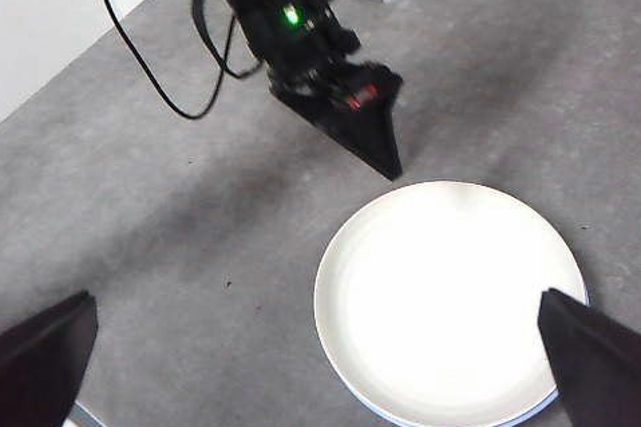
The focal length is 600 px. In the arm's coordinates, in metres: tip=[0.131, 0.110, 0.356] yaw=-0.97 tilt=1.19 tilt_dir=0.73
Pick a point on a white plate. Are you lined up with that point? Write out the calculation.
White plate: at (432, 279)
Going straight down, the gripper lands: below the picture
Gap right in the picture ~ -0.001 m
Gap up in the picture ~ 0.221 m
Picture right, in the arm's axes = (cos(yaw), sin(yaw)) = (cos(-0.97), sin(-0.97)) = (0.565, -0.825)
Picture up, in the arm's axes = (-sin(yaw), cos(yaw)) = (0.825, 0.565)
Move = gap right * picture right + gap up * picture up = -0.001 * (0.565, -0.825) + 0.221 * (0.825, 0.565) = (0.182, 0.126) m
Target = tip + move = (0.131, 0.110) + (0.182, 0.126) = (0.313, 0.236) m
Length of the move = sqrt(0.182**2 + 0.126**2) = 0.221 m
Lined up (within 0.02 m)? 0.221 >= 0.02, so no
